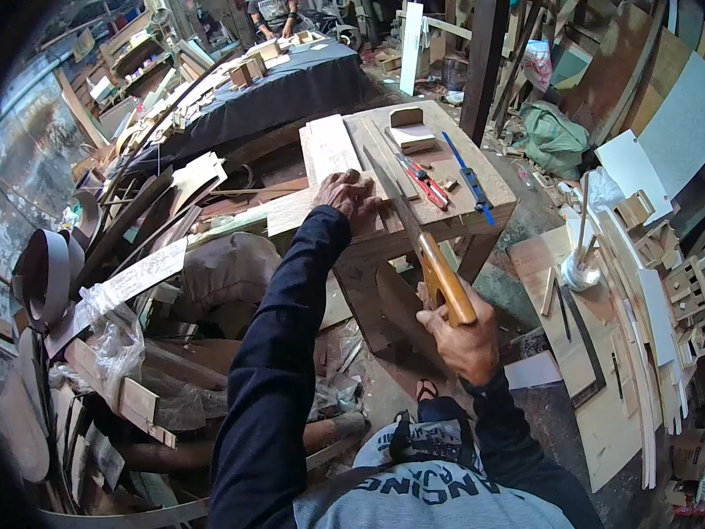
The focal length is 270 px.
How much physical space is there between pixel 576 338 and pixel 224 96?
210.6cm

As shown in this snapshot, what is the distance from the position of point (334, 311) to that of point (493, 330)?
3.905ft

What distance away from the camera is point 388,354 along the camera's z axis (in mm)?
1274

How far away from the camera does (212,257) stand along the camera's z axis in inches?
45.79

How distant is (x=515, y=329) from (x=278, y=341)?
138.7cm

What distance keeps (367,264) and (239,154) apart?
1.744 meters

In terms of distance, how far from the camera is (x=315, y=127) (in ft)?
2.094

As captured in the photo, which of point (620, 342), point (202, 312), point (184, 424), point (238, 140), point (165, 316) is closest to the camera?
point (620, 342)

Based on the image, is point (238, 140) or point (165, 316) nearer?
point (165, 316)

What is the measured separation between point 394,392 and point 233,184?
1736 mm

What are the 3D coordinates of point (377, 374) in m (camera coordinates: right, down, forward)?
(0.120, 0.548, 1.274)

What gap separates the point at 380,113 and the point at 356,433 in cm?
126.6

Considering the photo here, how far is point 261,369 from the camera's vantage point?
0.879 ft

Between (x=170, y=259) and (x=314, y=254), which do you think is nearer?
(x=314, y=254)

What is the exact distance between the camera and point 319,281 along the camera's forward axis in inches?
14.48

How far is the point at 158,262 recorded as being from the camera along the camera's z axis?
623 mm

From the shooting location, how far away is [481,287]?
4.409 feet

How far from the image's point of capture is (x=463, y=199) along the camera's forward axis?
18.99 inches

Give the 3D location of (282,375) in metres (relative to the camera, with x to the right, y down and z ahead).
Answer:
(-0.078, 0.120, 0.272)

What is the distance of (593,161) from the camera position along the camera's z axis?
4.433 feet

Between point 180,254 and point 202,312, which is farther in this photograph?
point 202,312

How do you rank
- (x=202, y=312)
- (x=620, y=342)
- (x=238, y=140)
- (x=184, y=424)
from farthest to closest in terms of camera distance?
(x=238, y=140)
(x=202, y=312)
(x=184, y=424)
(x=620, y=342)

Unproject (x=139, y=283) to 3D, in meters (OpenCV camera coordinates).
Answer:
(-0.614, 0.047, 0.593)
